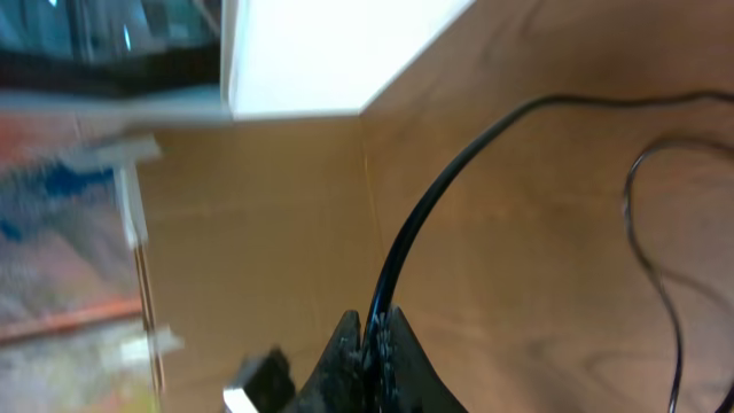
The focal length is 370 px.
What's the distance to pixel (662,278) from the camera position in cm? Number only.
39.5
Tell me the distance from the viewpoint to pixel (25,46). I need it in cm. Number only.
61.5
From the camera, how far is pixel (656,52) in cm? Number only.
37.2
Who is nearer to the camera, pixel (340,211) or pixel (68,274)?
pixel (68,274)
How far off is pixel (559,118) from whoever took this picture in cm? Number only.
48.3
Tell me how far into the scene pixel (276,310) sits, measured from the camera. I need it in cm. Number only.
91.8
